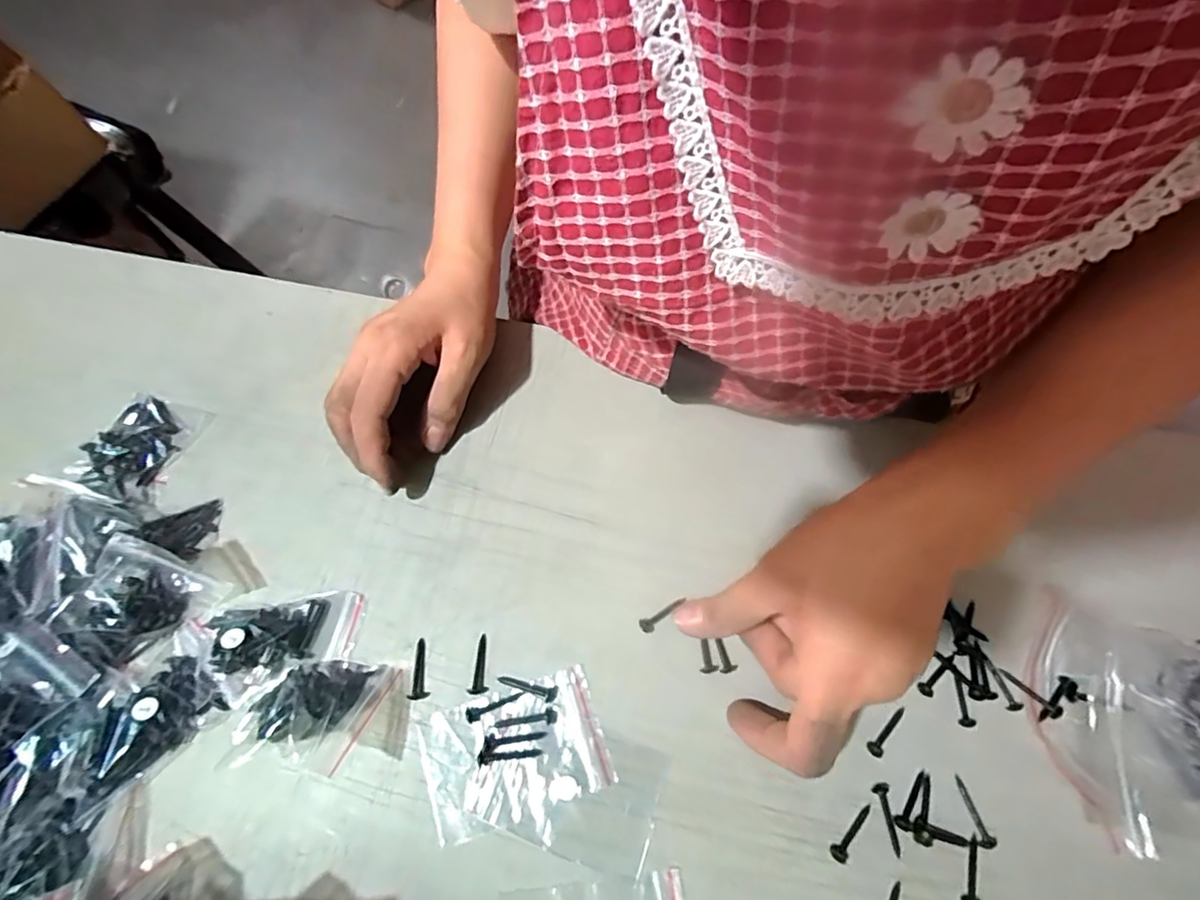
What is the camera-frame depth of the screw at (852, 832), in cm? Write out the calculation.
Edges: (869, 802), (840, 864)
Real size across the line of sight ≈ 3.3 cm
Apparent size = √((869 - 840)² + (864 - 802)²) = 68 px
Focal length ≈ 530 px
Distance from the camera = focal length × real size / apparent size = 530 × 3.3 / 68 = 25.7 cm
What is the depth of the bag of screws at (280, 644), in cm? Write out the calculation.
Edges: (207, 664), (364, 603)
Real size across the line of sight ≈ 9.0 cm
Apparent size = √((364 - 207)² + (664 - 603)²) = 168 px
Distance from the camera = focal length × real size / apparent size = 530 × 9.0 / 168 = 28.4 cm
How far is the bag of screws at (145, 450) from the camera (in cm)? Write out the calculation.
Edges: (167, 402), (103, 496)
Real size across the line of sight ≈ 7.4 cm
Apparent size = √((167 - 103)² + (496 - 402)²) = 114 px
Distance from the camera = focal length × real size / apparent size = 530 × 7.4 / 114 = 34.4 cm
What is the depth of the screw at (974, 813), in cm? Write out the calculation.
Edges: (954, 775), (996, 847)
Real size across the line of sight ≈ 4.1 cm
Apparent size = √((996 - 954)² + (847 - 775)²) = 83 px
Distance from the camera = focal length × real size / apparent size = 530 × 4.1 / 83 = 26.2 cm
